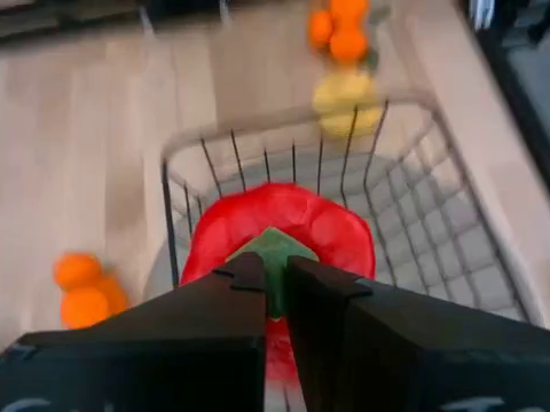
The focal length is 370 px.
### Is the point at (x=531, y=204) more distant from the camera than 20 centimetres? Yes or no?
yes

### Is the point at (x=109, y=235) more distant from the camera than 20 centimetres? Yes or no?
yes

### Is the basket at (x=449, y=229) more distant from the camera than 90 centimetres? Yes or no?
no

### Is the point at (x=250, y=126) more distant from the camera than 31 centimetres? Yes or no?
yes

